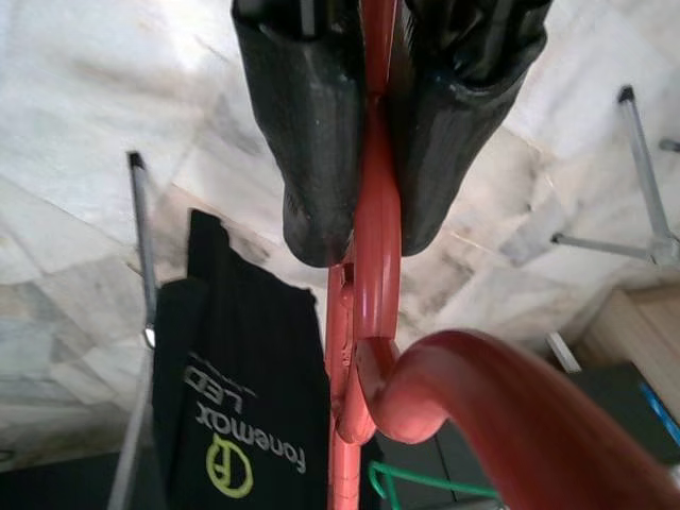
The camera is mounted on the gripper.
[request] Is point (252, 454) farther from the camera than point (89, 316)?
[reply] nope
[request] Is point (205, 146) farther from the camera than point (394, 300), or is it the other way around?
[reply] point (205, 146)
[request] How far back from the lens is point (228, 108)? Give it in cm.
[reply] 83.1 centimetres
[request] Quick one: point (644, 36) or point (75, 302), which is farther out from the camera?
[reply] point (75, 302)
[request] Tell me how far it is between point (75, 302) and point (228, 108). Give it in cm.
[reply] 73.0 centimetres
